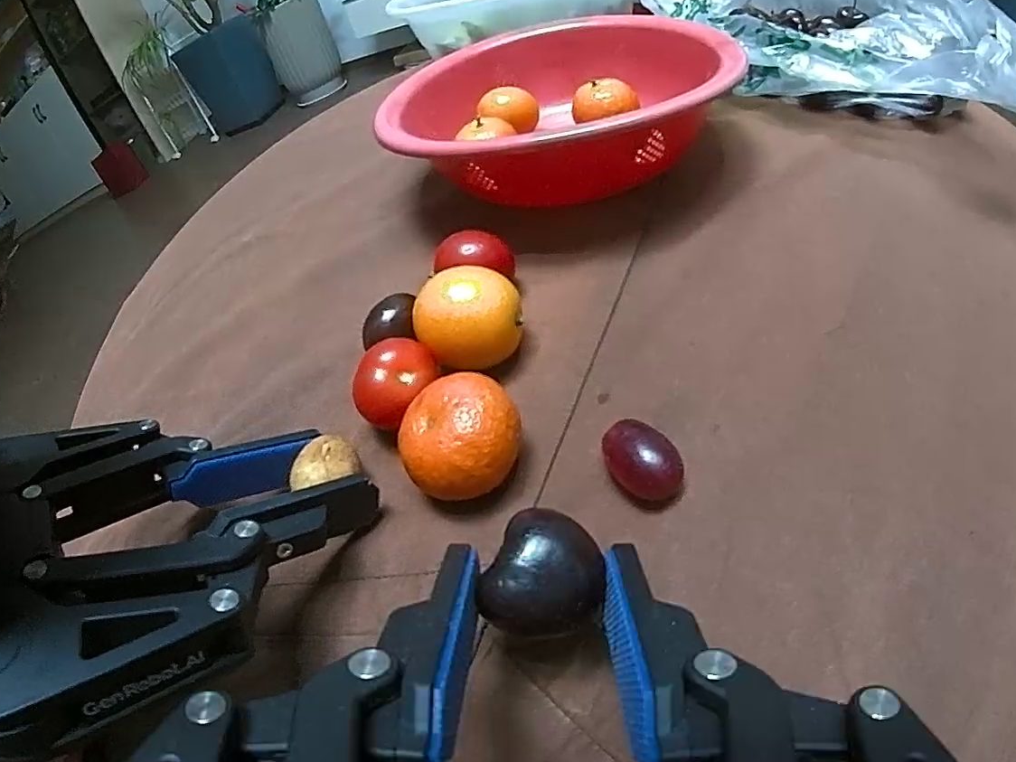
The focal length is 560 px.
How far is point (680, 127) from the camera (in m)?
0.213
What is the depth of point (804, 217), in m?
0.221
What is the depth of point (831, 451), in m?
0.156
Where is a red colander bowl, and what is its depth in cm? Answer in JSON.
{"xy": [673, 64], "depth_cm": 27.1}
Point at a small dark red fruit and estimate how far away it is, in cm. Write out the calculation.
Position in the image: (644, 464)
Edge pixels: (608, 430), (677, 492)
Apparent span = √((677 − 608)² + (492 − 430)²) = 93 px
Real span ≈ 2.7 cm
Depth = focal length × real span / apparent span = 560 × 2.7 / 93 = 16.3 cm
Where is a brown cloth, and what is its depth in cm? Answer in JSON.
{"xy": [905, 362], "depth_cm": 16.8}
